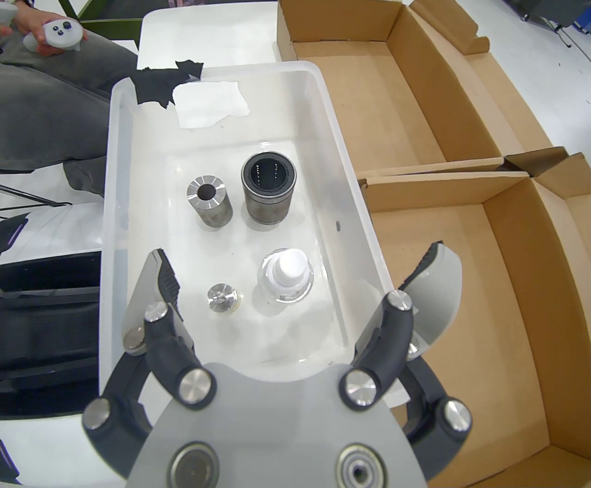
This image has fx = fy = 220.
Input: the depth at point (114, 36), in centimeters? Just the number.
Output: 57.6
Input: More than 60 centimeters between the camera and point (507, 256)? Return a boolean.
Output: False
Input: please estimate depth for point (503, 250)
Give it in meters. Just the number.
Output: 0.268
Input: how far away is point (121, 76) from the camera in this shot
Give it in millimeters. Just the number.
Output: 474
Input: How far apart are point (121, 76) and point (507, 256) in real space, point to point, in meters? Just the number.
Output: 0.798
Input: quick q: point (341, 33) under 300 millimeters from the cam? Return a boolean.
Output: False
